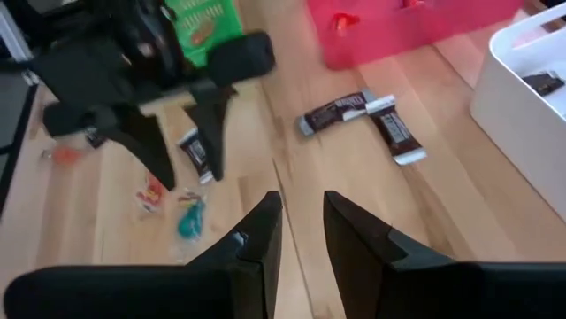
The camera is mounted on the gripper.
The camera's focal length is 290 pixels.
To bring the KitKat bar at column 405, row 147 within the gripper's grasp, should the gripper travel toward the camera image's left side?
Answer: no
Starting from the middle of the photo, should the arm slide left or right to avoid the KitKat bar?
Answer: left
